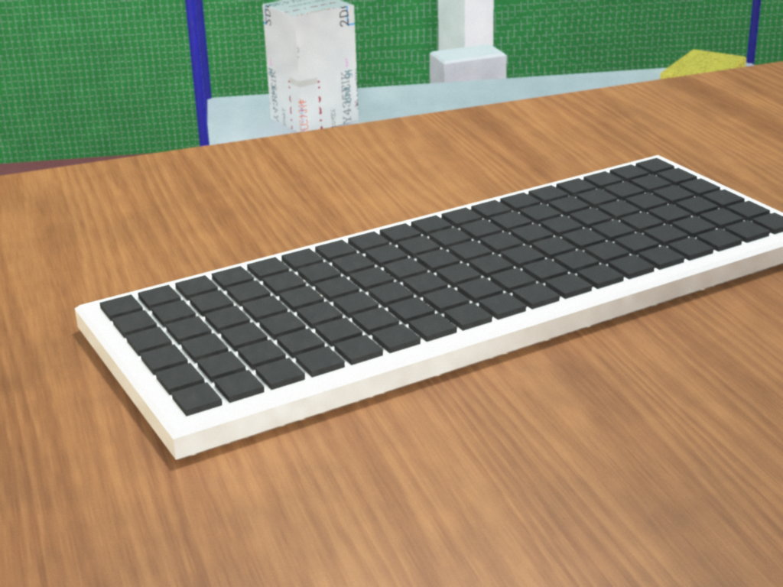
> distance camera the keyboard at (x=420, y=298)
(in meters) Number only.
0.600
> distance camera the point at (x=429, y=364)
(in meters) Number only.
0.556
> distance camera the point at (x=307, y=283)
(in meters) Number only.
0.618
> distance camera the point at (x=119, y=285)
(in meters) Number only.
0.652
